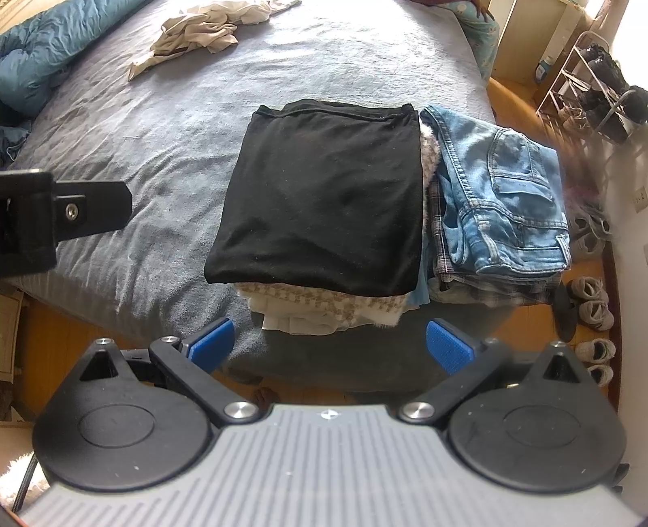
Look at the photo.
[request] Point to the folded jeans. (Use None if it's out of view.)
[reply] (506, 195)
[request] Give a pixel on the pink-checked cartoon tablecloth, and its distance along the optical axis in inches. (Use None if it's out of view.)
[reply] None
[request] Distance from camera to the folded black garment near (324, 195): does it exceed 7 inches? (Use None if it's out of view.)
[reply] Yes.
